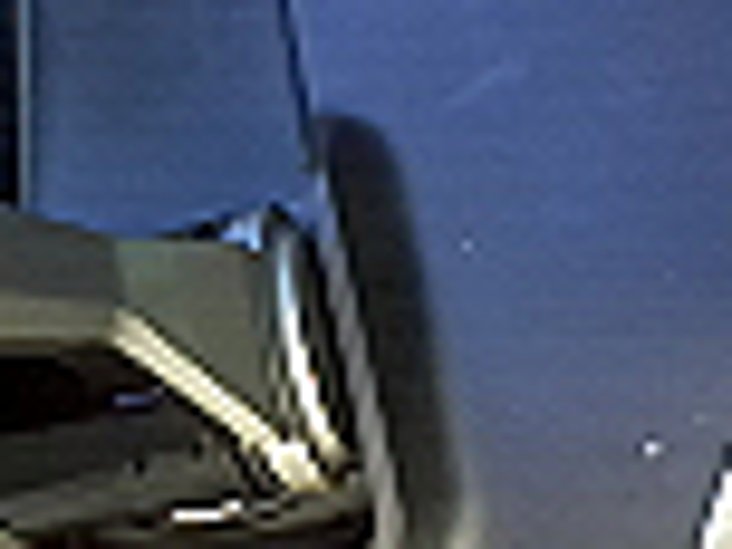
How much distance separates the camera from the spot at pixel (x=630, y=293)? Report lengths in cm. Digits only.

37.3

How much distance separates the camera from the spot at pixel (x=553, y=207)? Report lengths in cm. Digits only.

38.6

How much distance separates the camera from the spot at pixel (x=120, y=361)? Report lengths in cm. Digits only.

24.9

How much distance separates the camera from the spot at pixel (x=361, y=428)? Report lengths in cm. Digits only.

35.6

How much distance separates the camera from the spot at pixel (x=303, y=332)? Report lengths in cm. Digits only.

32.8

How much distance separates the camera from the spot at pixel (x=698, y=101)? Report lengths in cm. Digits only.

38.8

